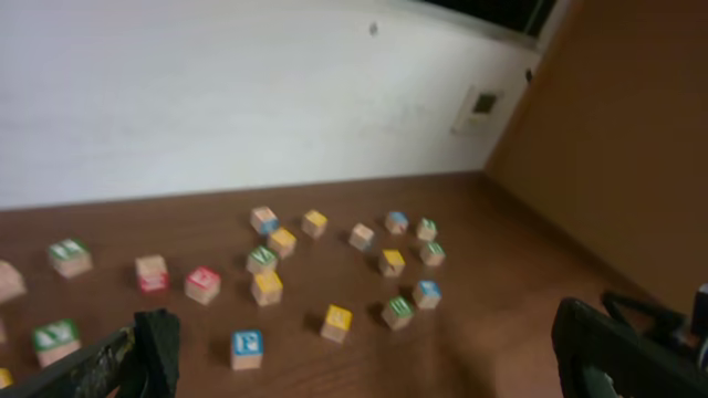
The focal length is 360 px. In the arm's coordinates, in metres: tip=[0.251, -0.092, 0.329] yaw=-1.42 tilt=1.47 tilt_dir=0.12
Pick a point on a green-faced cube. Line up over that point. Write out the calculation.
Green-faced cube: at (58, 343)
Where the gripper would land: below the image
Offset right in the image: about -0.227 m
Offset up in the image: about 0.165 m
Image right, in the arm's axes = (cos(yaw), sin(yaw)) = (cos(-1.42), sin(-1.42)) = (0.150, -0.989)
Image up, in the arm's axes = (-sin(yaw), cos(yaw)) = (0.989, 0.150)
Move = offset right * image right + offset up * image up = -0.227 * (0.150, -0.989) + 0.165 * (0.989, 0.150) = (0.129, 0.249) m
Target = tip + move = (0.251, -0.092) + (0.129, 0.249) = (0.380, 0.157) m
Length of the move = sqrt(0.129^2 + 0.249^2) = 0.280 m
Lined up before the move (within 0.02 m)? 0.280 >= 0.02, so no
